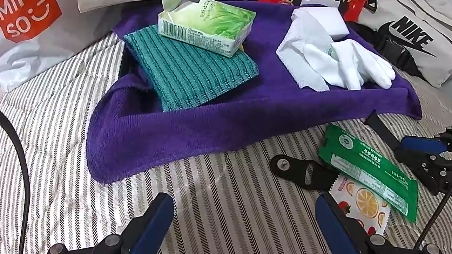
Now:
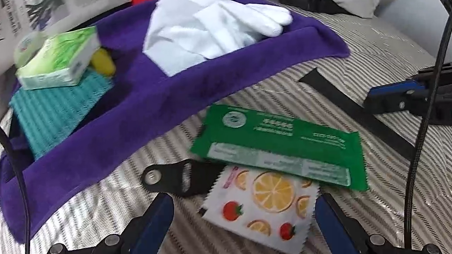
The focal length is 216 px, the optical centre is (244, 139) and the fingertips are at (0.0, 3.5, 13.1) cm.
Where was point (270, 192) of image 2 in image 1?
[365, 203]
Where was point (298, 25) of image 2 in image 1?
[398, 83]
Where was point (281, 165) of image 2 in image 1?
[373, 186]
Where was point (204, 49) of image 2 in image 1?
[327, 74]
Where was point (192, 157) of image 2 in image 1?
[314, 159]
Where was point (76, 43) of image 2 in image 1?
[242, 21]
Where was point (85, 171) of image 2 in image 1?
[220, 139]
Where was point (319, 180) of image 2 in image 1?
[392, 205]
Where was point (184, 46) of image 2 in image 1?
[311, 63]
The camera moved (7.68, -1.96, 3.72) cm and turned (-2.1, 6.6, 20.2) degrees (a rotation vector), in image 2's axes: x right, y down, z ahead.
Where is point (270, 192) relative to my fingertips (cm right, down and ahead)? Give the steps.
Match in image 1: (365, 203)
Lens distortion: too large to triangulate
Depth by eye: about 12.7 cm
Right of the camera = (x - centre x) * depth / focal length = (270 - 244) * 12.7 / 216 = 1.5 cm
Down from the camera = (y - centre y) * depth / focal length = (192 - 139) * 12.7 / 216 = 3.1 cm
From the fingertips = (right, down, depth) - fingertips = (1.5, 3.1, 12.7) - (0.0, 3.5, 13.1) = (1.5, -0.4, -0.4) cm
Between the fingers? yes
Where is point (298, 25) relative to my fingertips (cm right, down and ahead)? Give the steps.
Match in image 1: (398, 83)
Lens distortion: too large to triangulate
Depth by eye: about 20.6 cm
Right of the camera: about 5.8 cm
Down from the camera: about -12.4 cm
From the fingertips = (right, down, depth) - fingertips = (5.8, -12.4, 20.6) - (0.0, 3.5, 13.1) = (5.8, -15.9, 7.5) cm
Between the fingers? no
